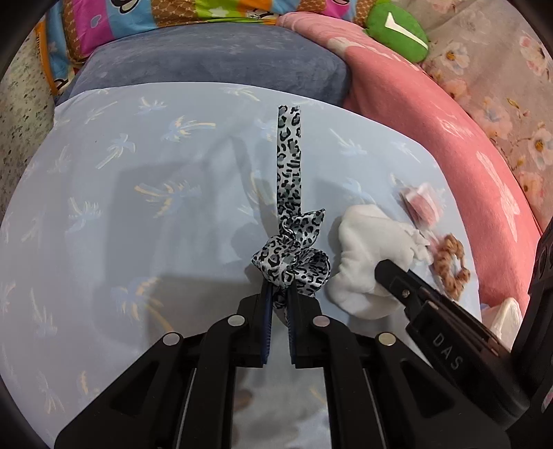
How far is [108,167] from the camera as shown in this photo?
0.149 meters

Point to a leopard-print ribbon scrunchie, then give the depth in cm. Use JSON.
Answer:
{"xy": [290, 263], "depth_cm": 11.3}

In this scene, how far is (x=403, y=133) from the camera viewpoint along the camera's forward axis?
395 millimetres

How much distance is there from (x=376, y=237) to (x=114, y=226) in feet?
0.662

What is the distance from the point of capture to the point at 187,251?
13.8cm

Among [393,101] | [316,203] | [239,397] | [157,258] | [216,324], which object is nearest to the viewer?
[216,324]

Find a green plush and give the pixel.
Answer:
(397, 31)

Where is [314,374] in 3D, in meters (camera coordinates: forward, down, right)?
(0.120, 0.103, 0.023)

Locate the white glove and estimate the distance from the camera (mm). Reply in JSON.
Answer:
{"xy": [366, 249], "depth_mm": 144}

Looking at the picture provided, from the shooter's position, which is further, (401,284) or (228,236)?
(228,236)

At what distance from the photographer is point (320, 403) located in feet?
0.361

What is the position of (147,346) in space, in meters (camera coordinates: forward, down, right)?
(0.102, 0.079, -0.088)

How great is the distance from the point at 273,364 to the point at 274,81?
517 millimetres

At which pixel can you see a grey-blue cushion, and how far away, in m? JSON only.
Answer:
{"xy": [214, 58], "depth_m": 0.311}

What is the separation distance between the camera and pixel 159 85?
0.715 feet

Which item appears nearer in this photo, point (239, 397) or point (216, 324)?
point (216, 324)

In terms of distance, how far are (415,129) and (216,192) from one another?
0.437 m

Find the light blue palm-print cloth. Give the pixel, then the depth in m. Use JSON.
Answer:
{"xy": [138, 207], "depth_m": 0.142}

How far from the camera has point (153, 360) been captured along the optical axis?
0.170 ft

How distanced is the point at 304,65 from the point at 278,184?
47.1cm

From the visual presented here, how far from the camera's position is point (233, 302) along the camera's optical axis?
0.429ft

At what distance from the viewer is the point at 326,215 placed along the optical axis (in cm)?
17.8
